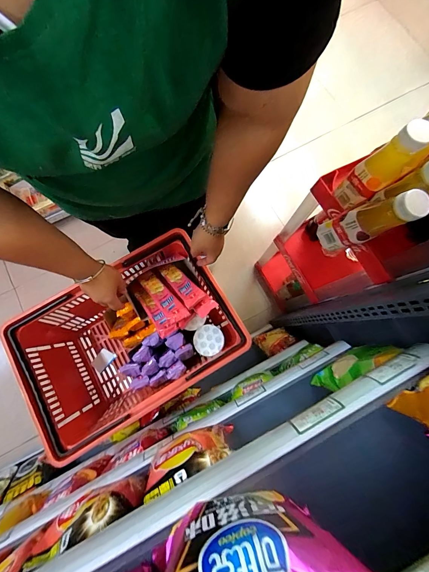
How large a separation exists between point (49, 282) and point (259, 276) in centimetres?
98.0

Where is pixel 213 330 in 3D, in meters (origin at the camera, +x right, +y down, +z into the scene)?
(-0.005, 0.101, 0.674)

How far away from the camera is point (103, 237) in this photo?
1143 mm

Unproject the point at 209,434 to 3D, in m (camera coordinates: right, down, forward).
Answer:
(-0.011, 0.240, 0.486)

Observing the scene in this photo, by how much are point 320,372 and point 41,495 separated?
0.673 metres

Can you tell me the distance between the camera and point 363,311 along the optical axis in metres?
0.532

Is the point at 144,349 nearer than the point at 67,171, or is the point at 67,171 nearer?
the point at 67,171

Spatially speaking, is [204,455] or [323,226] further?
[323,226]

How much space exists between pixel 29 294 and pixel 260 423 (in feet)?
3.860

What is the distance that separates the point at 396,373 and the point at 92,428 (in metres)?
0.636

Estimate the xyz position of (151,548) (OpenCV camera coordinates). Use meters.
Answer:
(-0.068, 0.274, 0.319)

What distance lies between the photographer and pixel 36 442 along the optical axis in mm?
1280

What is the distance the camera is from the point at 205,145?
44.3cm

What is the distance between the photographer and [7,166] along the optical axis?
9.06 inches

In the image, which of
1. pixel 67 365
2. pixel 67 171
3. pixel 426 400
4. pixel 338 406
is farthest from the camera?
pixel 67 365

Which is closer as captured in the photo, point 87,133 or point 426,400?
point 87,133

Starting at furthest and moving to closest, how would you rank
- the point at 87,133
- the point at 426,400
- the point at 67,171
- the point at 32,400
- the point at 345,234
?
the point at 32,400
the point at 345,234
the point at 426,400
the point at 67,171
the point at 87,133

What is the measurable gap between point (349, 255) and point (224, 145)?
672 mm

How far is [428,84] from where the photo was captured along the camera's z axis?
1609mm

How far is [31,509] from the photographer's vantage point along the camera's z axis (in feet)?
2.043

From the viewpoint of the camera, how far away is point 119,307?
589 mm

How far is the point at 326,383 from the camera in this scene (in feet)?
1.796

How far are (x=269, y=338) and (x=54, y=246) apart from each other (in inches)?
31.20
